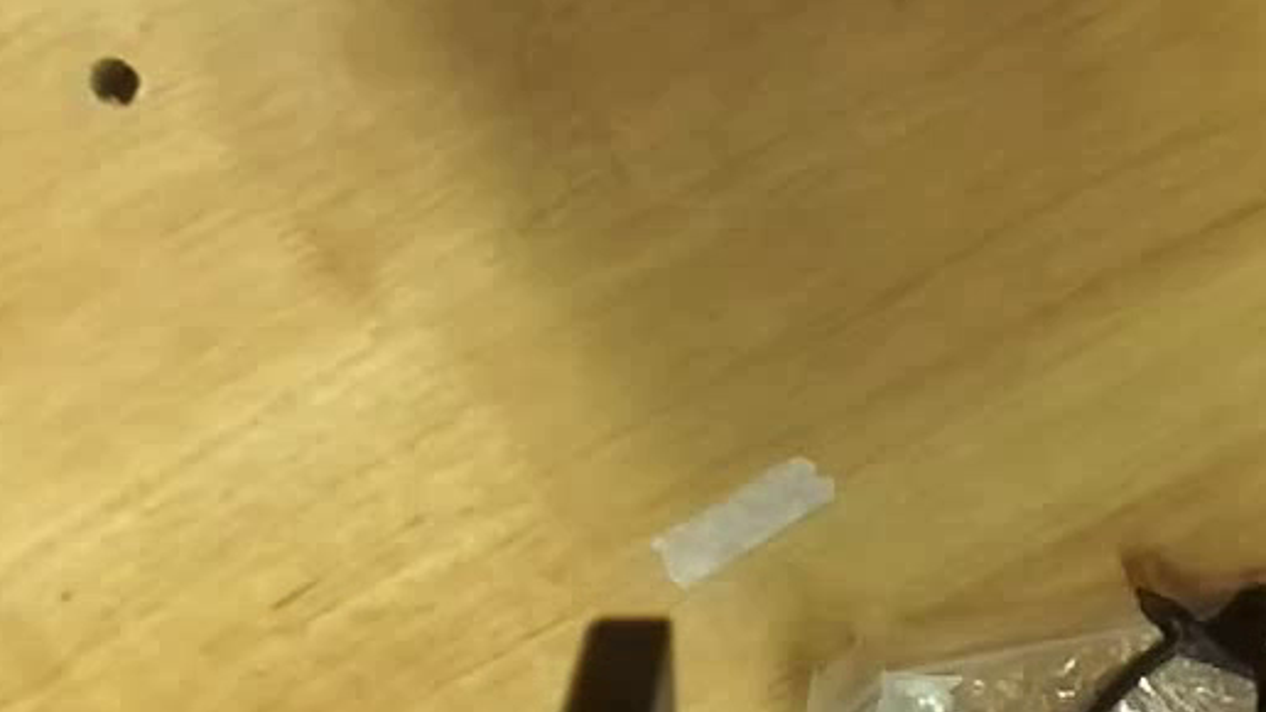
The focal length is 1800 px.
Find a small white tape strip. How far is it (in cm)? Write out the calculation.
Position in the image: (744, 519)
Opposite edges: (660, 573), (823, 474)
Apparent span = √((823 - 660)² + (573 - 474)²) = 191 px
Physical span ≈ 4.1 cm
Distance from the camera = focal length × physical span / apparent span = 1800 × 4.1 / 191 = 38.6 cm
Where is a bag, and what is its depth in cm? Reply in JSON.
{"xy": [967, 671], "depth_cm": 39.9}
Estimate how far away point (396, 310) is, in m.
0.37
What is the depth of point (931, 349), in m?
0.38
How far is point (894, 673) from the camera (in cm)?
39.9
